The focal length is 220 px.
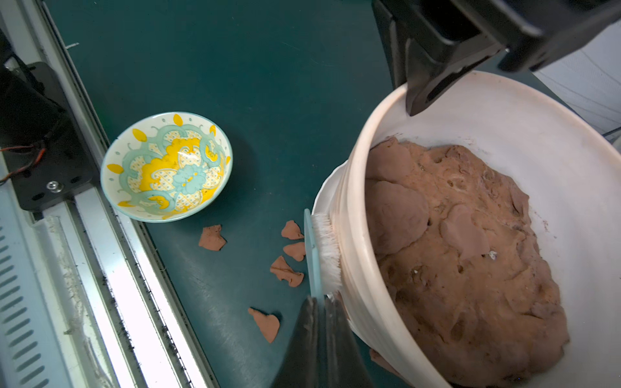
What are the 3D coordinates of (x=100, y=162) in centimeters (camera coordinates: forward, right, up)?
(27.9, -27.5, 3.3)

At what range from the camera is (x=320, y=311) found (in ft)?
0.28

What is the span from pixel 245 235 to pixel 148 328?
128 mm

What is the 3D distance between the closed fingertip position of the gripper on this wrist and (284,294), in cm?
17.4

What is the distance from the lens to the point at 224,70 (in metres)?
0.36

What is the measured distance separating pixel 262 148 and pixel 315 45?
23.3 cm

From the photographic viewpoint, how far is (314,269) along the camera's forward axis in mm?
99

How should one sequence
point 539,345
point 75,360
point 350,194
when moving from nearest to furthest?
point 350,194 < point 539,345 < point 75,360

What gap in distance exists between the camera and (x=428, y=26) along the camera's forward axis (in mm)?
99

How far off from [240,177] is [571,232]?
335mm

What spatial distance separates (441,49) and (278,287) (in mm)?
249

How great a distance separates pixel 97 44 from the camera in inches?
13.68

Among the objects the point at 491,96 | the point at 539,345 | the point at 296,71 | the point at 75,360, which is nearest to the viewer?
the point at 539,345

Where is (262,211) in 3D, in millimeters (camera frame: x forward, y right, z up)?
(286, -69, -26)

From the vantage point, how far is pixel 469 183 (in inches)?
7.68

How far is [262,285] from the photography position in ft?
0.84

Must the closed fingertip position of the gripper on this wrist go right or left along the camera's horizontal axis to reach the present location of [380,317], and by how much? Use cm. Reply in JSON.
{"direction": "right", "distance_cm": 2.8}

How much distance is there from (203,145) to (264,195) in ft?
0.33

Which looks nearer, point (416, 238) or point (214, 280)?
point (416, 238)

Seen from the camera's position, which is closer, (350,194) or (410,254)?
(350,194)

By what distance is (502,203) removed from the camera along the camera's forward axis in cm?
19.1

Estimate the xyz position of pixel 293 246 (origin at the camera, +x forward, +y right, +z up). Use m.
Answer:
(0.272, -0.026, -0.065)

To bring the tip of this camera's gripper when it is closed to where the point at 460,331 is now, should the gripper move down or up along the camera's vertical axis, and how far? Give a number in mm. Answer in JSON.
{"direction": "down", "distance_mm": 43}

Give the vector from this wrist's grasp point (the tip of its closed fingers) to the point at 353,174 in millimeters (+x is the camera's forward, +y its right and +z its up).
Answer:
(19, 20, 58)

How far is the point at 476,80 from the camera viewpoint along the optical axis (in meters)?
0.17

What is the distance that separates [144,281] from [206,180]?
0.12m

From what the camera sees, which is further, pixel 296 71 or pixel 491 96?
pixel 296 71
